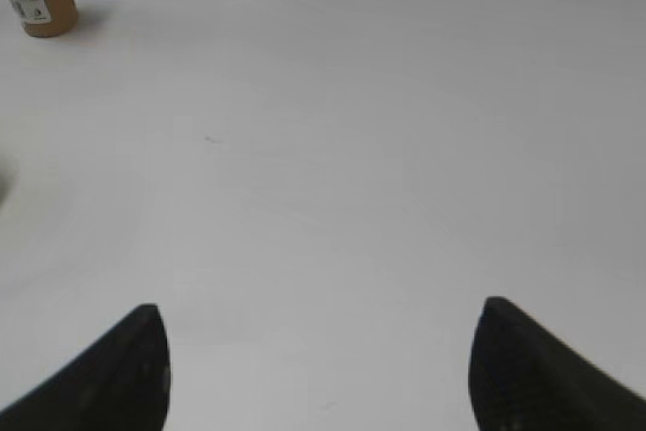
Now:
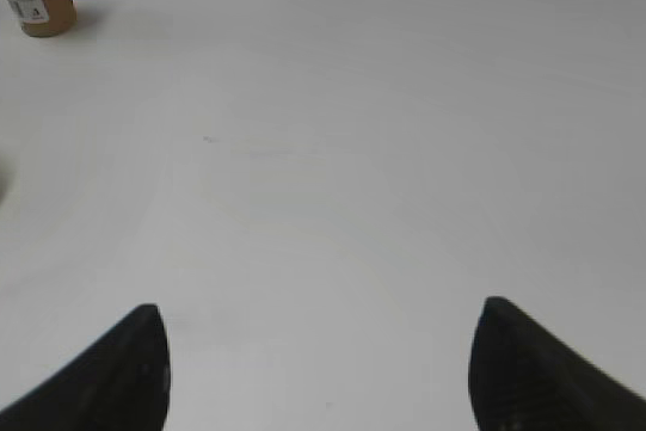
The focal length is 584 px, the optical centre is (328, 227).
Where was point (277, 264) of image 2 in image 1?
[277, 264]
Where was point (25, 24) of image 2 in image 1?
[27, 24]
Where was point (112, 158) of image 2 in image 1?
[113, 158]
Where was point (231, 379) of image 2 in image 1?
[231, 378]
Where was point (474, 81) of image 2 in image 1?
[475, 81]
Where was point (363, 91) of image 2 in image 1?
[363, 90]
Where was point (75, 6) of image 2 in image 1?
[77, 6]
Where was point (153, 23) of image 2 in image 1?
[154, 23]
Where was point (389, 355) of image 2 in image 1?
[389, 354]
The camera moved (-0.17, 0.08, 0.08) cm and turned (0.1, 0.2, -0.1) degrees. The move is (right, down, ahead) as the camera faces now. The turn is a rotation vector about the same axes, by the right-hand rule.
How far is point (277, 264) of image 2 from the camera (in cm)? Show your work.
In image 1: (277, 264)
Lens distortion: small
Corrected for the turn = (277, 264) rotated by (-0.1, -0.2, 0.1) degrees = (275, 265)
Parallax in x = 275 - 277 = -2 px, too small to triangulate
Depth by eye ~ 38.1 cm
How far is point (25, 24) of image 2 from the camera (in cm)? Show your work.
In image 1: (27, 24)
Lens distortion: small
Corrected for the turn = (27, 24) rotated by (-0.1, -0.2, 0.1) degrees = (25, 24)
Parallax in x = 25 - 25 = 0 px, too small to triangulate
Depth by eye ~ 52.3 cm
